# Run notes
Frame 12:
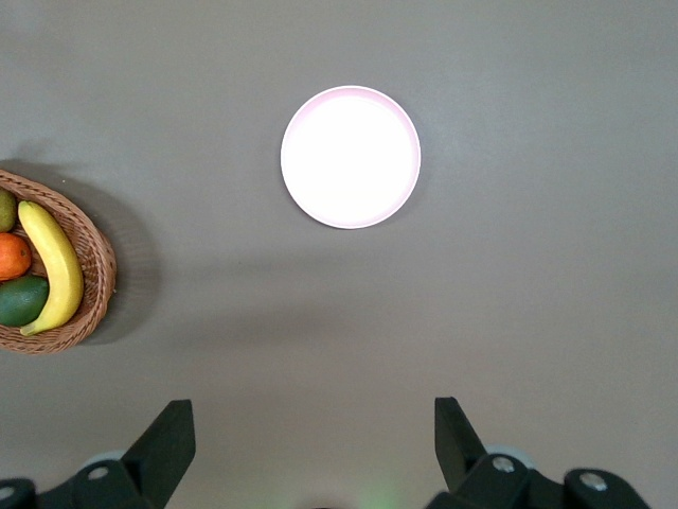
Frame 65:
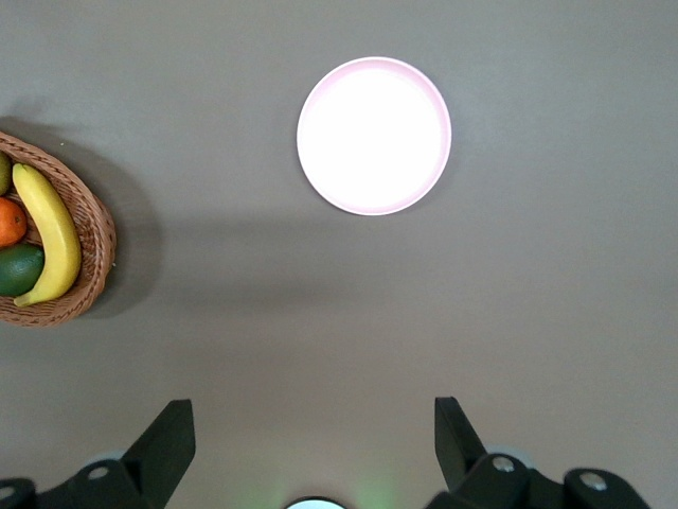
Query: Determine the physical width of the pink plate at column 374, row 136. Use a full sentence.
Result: For the pink plate at column 374, row 136, the width is 197 millimeters.
